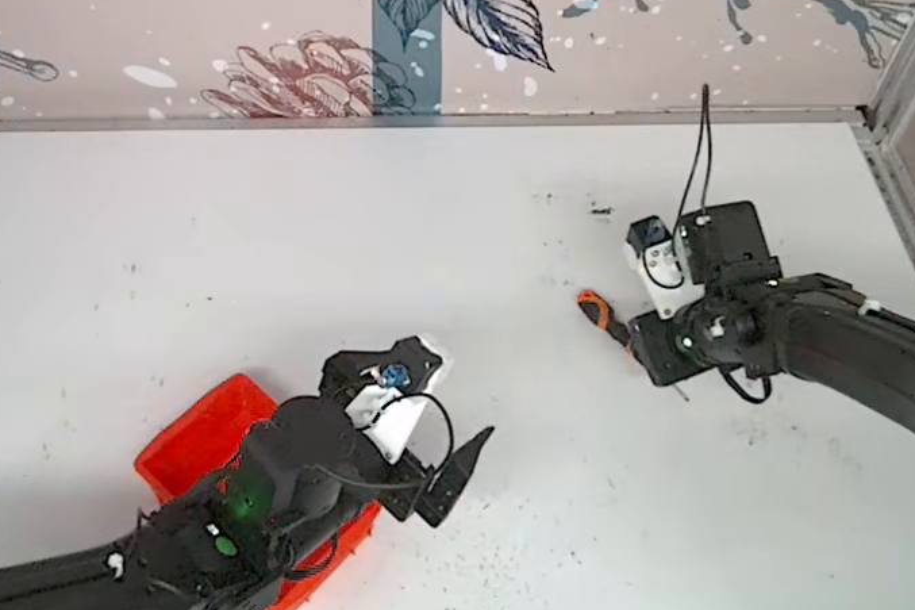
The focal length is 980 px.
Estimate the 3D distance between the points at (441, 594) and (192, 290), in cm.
41.5
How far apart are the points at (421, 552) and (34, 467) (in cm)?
38.9
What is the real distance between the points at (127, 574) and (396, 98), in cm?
79.6
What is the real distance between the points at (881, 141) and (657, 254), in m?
0.56
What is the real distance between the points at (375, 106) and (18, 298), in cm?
49.4
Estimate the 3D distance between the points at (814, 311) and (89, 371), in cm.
71.3
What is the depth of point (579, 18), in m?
1.17
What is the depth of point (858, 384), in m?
0.62
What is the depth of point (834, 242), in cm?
111.9
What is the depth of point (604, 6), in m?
1.16
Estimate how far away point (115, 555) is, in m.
0.56
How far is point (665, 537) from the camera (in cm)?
89.6
